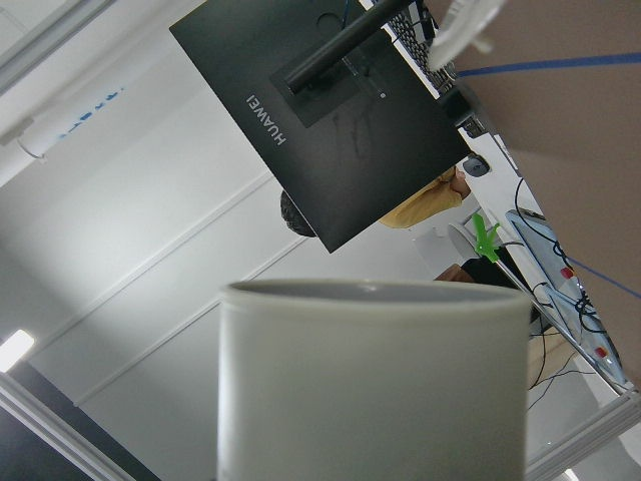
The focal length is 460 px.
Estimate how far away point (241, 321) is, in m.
0.12
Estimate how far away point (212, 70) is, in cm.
85.3
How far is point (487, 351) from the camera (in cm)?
11.9
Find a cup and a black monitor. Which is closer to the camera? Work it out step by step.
Cup: at (355, 380), depth ≈ 9.4 cm
Black monitor: at (355, 142), depth ≈ 83.6 cm
Compare the depths: 9.4 < 83.6
Answer: cup
